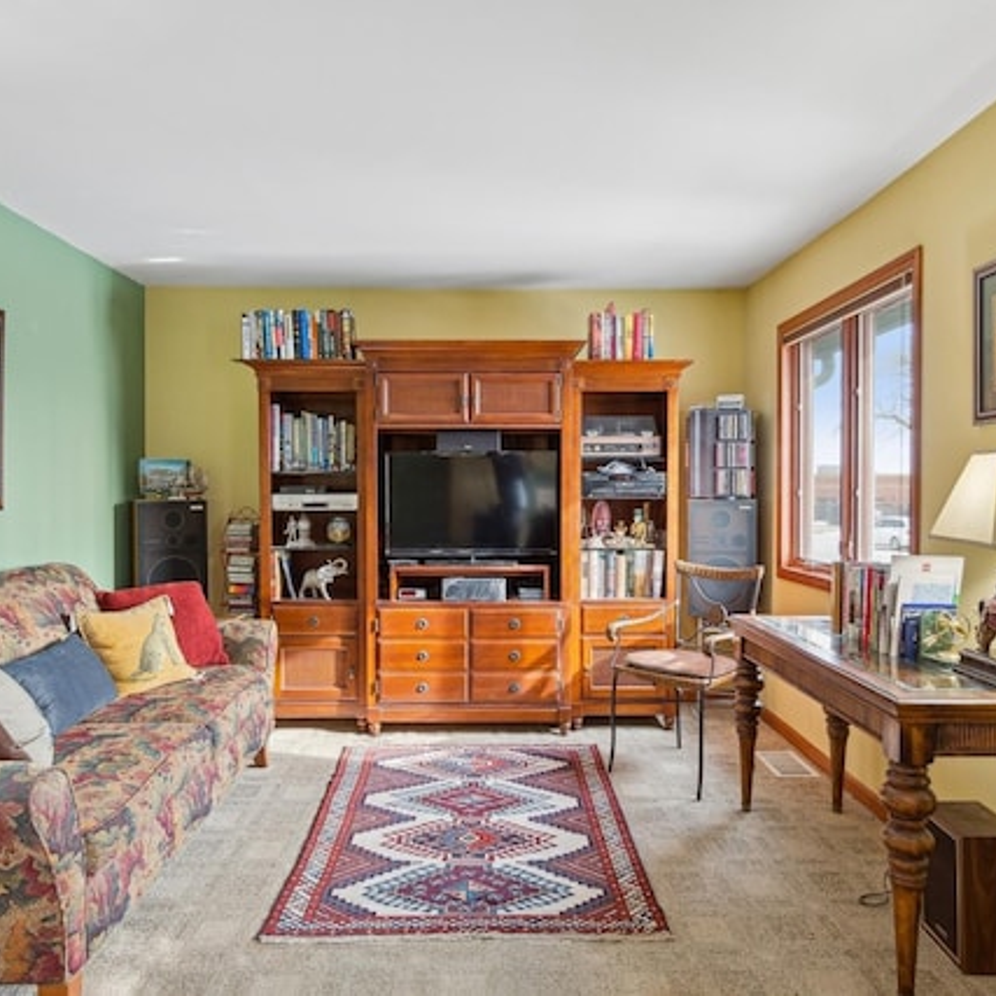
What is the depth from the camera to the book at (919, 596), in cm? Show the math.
Opposite edges: (897, 555), (897, 656)
Physical size parallel to the image plane ≈ 30.3 cm
Apparent size = 656 - 555 = 101 px
Focal length ≈ 790 px
Depth = focal length · physical size / apparent size = 790 · 30.3 / 101 = 237.0 cm
